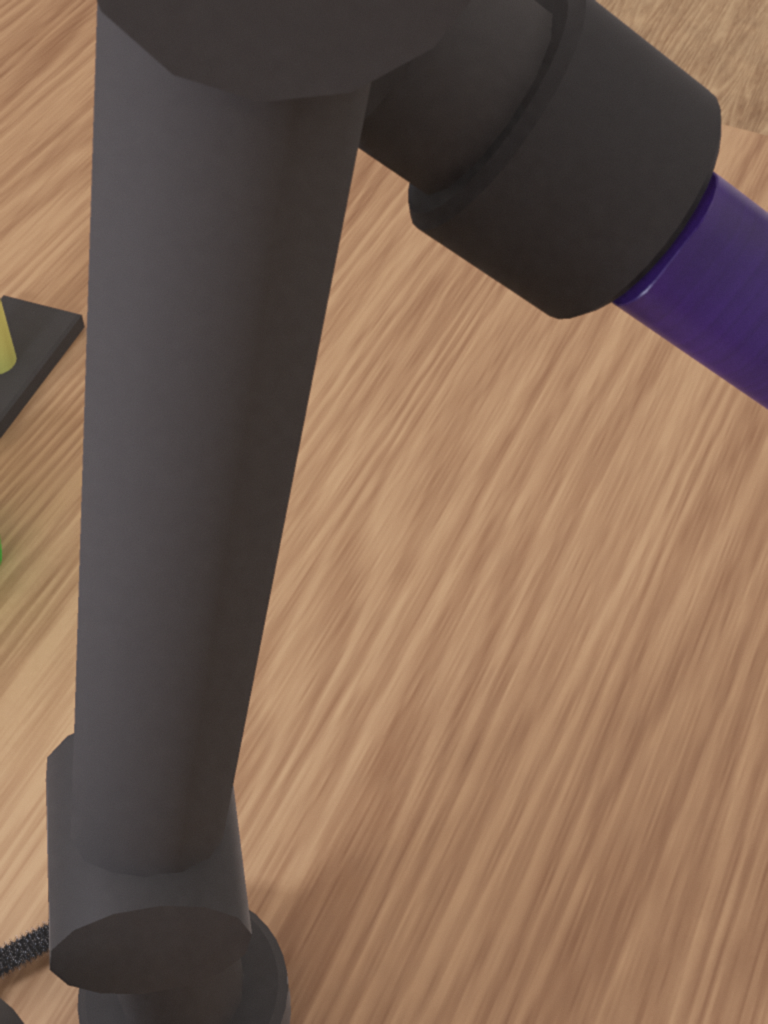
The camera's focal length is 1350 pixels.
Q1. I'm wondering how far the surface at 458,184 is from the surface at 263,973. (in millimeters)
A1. 392 millimeters

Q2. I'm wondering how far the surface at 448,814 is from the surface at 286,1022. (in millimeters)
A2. 135 millimeters

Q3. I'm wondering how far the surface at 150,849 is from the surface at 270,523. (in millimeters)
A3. 152 millimeters

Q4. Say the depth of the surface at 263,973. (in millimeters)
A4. 592 millimeters

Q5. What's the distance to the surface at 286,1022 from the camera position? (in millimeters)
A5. 595 millimeters

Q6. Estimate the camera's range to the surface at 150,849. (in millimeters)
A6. 437 millimeters

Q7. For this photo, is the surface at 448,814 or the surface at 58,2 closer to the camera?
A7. the surface at 448,814

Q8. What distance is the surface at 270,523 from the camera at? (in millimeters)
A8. 339 millimeters

